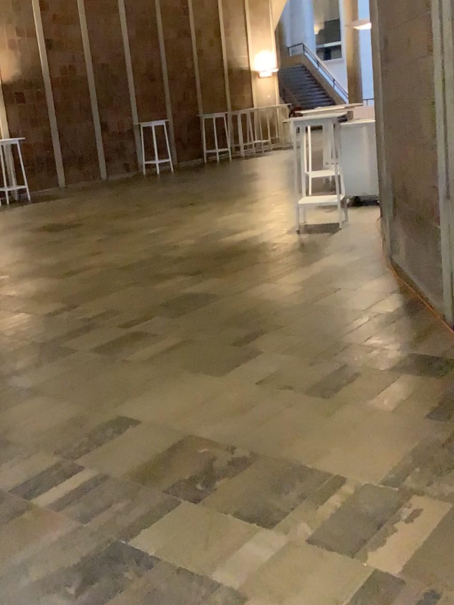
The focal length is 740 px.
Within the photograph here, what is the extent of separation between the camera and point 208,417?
3520mm

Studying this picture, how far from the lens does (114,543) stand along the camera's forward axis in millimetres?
2577

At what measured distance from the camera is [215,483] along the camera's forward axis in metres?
2.91

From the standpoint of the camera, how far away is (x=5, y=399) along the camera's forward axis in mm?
3913

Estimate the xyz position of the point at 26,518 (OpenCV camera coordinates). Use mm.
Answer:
(-740, 797, 2768)

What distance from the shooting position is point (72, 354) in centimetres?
455

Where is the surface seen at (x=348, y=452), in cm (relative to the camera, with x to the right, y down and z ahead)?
(49, 60, 307)

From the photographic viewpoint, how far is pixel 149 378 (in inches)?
160

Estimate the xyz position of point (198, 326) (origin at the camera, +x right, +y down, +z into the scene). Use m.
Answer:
(-0.19, 0.16, 4.89)

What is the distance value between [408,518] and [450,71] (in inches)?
89.8

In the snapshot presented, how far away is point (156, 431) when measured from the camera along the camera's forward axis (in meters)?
3.42

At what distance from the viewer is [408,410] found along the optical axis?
133 inches

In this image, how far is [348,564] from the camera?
7.80 ft
